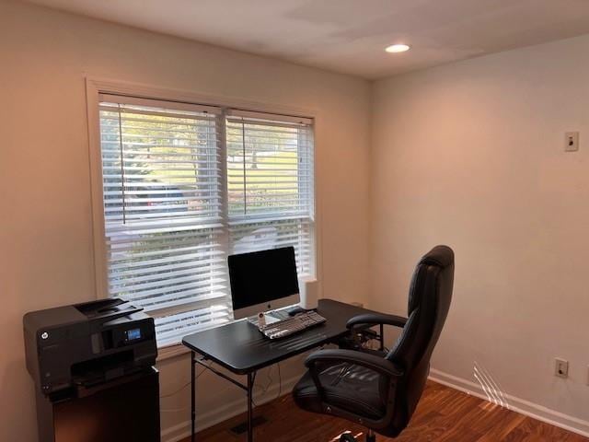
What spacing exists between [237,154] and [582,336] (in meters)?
2.40

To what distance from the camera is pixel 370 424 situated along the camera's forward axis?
1926 millimetres

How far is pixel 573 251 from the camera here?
271 cm

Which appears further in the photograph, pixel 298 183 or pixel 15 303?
pixel 298 183

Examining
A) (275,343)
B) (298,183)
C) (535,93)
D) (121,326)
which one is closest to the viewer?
(121,326)

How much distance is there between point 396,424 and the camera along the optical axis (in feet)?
6.15

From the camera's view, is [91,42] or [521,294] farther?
[521,294]

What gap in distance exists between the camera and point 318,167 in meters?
3.35

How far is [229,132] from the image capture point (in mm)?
2838

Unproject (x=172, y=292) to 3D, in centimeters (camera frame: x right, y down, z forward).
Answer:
(-72, 42, 265)

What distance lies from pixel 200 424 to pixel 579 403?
7.68ft

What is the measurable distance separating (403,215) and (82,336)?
252 centimetres

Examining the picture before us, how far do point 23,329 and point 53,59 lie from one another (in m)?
1.28

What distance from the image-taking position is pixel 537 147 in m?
2.82

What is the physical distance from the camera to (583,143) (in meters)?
2.63

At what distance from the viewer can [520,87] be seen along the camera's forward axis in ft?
9.41

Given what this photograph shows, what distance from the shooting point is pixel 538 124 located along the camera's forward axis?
2.80 m

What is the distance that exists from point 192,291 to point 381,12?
6.17ft

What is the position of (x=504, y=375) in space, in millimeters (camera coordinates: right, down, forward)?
(1444, 1058, 3066)

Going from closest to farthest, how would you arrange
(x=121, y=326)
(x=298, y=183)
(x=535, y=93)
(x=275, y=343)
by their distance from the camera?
1. (x=121, y=326)
2. (x=275, y=343)
3. (x=535, y=93)
4. (x=298, y=183)

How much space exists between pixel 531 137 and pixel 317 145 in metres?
1.42

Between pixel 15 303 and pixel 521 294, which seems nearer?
pixel 15 303

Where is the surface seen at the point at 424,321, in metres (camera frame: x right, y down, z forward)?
(0.52, 0.40, 1.78)
